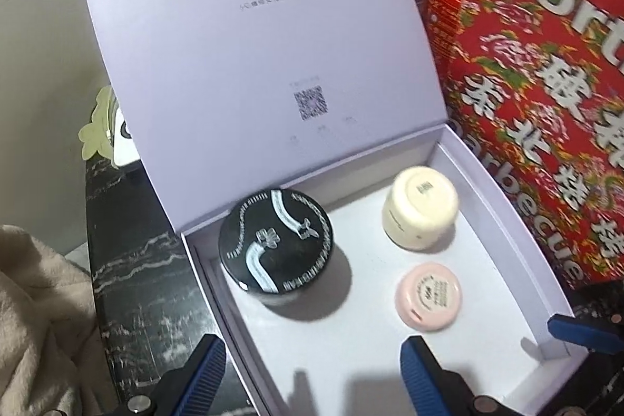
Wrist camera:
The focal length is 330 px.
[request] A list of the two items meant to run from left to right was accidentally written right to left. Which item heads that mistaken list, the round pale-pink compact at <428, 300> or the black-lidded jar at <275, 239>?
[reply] the round pale-pink compact
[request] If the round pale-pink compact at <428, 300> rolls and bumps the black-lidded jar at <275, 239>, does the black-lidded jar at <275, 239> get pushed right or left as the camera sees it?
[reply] left
